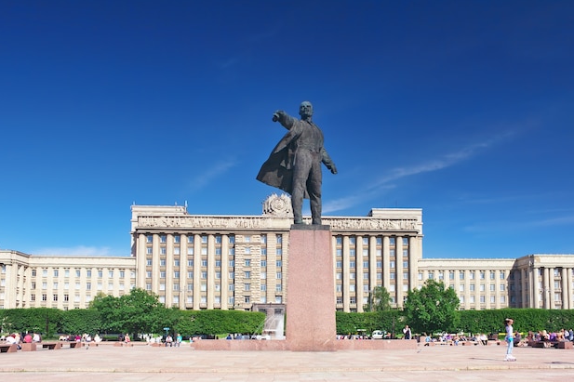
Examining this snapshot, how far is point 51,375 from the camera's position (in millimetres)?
13964

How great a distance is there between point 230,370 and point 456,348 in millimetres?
26334

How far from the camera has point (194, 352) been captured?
72.8ft

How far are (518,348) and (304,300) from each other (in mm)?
20501

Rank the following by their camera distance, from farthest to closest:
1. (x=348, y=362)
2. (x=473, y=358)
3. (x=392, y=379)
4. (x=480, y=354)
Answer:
(x=480, y=354) → (x=473, y=358) → (x=348, y=362) → (x=392, y=379)

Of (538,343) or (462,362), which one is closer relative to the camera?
(462,362)

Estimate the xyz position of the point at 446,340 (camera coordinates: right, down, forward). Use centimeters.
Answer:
(1502, 1413, 5757)

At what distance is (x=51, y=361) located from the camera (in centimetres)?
2041

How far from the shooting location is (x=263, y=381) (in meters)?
12.4

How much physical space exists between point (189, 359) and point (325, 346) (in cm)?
505

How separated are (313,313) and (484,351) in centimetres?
1182

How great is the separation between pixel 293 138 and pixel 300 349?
24.8 feet

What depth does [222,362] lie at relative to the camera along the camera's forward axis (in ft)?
53.2

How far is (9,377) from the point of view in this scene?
1365cm

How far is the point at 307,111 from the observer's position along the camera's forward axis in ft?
75.1

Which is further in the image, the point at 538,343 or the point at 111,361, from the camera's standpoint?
the point at 538,343

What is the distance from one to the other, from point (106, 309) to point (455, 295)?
43.0 metres

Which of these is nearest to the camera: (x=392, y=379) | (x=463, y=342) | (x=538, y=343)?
(x=392, y=379)

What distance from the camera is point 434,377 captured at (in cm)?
1299

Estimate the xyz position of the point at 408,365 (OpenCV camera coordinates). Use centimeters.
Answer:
(304, 437, 1523)

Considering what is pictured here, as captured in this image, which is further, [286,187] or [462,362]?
[286,187]

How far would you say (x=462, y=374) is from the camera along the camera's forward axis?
13863 millimetres

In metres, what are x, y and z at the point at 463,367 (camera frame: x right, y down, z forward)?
(4.32, 4.32, 14.92)
